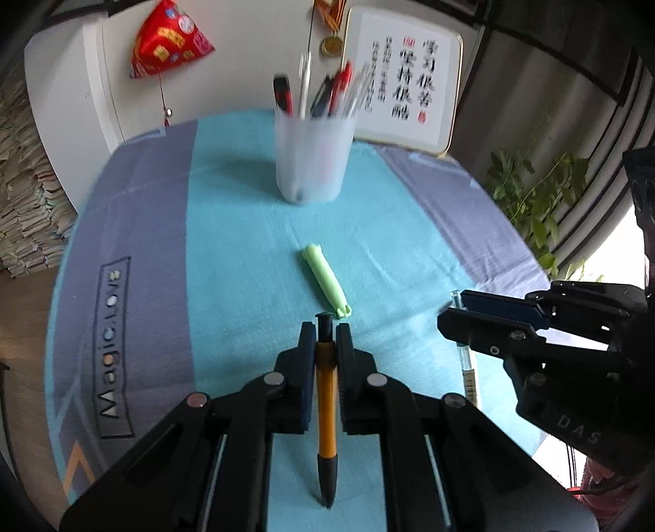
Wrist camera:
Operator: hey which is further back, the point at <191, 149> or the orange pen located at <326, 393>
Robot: point at <191, 149>
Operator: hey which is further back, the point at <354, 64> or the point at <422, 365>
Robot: point at <354, 64>
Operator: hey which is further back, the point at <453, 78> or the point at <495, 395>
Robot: point at <453, 78>
